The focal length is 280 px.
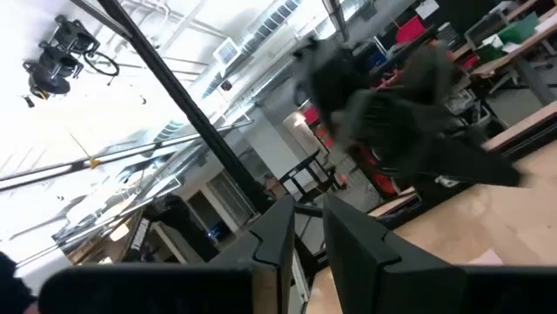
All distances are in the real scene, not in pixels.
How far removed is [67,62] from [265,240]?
2.93m

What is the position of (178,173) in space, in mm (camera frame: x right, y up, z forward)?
(-1849, -261, 5168)

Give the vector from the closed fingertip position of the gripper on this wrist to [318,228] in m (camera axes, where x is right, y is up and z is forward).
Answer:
(0.516, -0.926, 3.746)

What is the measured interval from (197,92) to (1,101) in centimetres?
216.0

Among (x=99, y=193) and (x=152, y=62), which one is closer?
(x=152, y=62)

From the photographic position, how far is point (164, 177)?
5.06 m

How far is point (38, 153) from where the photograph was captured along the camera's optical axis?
124.15 inches

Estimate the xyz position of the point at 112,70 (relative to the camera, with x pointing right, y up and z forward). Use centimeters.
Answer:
(-160.2, 84.9, 268.4)

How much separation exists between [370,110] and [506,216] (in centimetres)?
38.6

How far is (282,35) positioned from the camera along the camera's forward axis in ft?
14.30

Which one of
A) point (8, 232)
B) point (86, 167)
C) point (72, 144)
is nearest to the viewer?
point (86, 167)

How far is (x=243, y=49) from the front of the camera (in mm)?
4058

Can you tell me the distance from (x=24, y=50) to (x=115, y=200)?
310.6 centimetres

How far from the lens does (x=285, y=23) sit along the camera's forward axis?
163.08 inches

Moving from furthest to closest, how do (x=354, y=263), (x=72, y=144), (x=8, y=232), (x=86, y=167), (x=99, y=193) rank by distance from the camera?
1. (x=99, y=193)
2. (x=8, y=232)
3. (x=72, y=144)
4. (x=86, y=167)
5. (x=354, y=263)

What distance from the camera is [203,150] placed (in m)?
5.12

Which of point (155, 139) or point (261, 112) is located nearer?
point (155, 139)

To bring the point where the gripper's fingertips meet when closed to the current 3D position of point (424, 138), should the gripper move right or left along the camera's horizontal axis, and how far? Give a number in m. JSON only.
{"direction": "right", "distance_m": 0.106}

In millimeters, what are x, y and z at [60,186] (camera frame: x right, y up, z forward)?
(-3032, -377, 3861)

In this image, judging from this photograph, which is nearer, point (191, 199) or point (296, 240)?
point (296, 240)

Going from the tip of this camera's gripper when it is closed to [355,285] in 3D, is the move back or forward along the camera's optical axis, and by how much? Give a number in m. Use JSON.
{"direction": "back", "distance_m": 0.036}

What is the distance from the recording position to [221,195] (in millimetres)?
5026

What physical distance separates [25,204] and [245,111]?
3.52m

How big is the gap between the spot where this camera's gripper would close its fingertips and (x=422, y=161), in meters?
0.16

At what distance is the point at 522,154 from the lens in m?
0.57

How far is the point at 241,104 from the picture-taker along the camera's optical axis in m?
5.23

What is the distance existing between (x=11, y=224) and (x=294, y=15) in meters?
4.89
